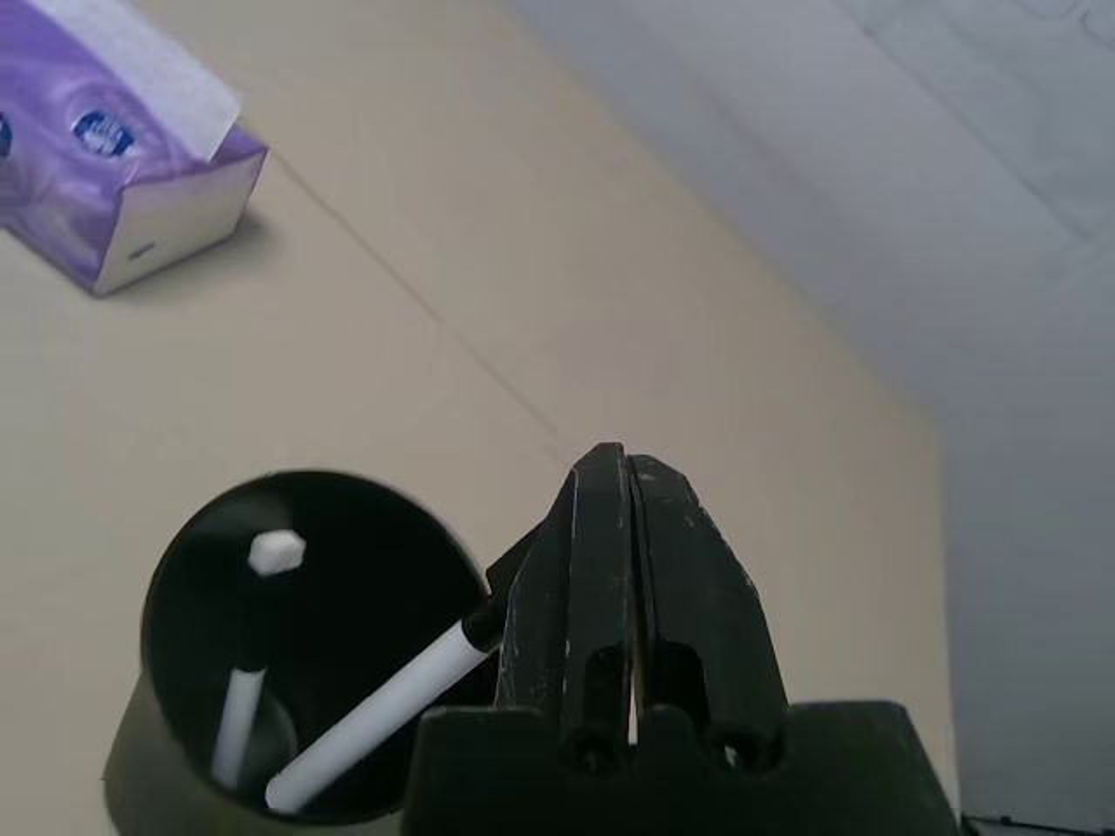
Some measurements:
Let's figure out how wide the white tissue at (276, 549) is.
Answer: About 0.014 m
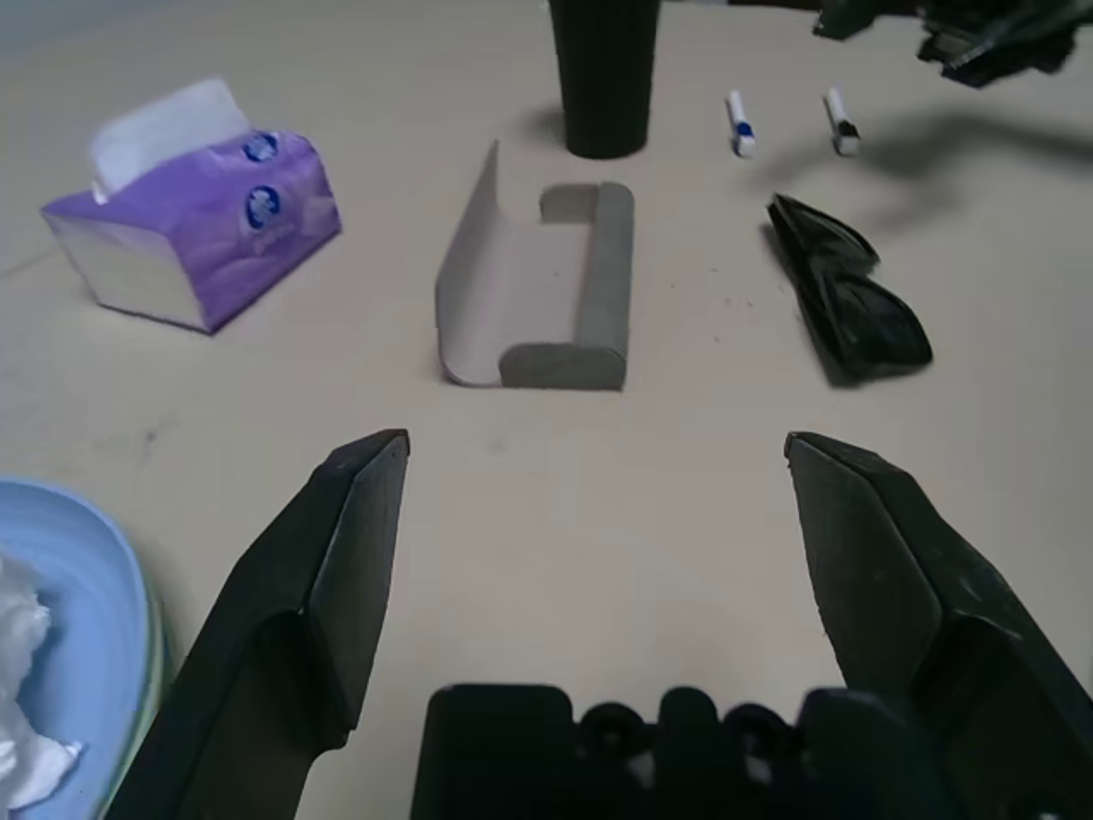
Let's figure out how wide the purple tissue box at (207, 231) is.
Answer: About 0.087 m
